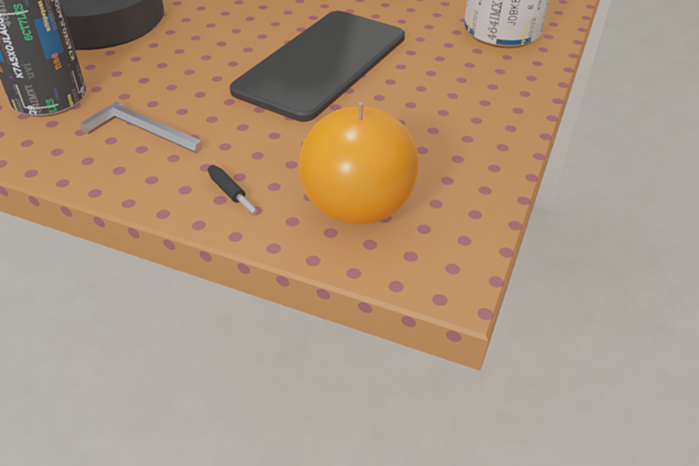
As far as I can tell, the hex key at column 140, row 124 is 46.7 centimetres from the camera.
Depth comparison of the phone at column 317, row 65 and the surface at column 676, row 65: the farther is the surface at column 676, row 65.
The additional distance from the camera to the surface at column 258, row 77, beyond the plug at column 229, row 187, is 9.5 centimetres.
For the surface at column 425, row 145 versus the surface at column 123, row 19, the deeper object is the surface at column 123, row 19.
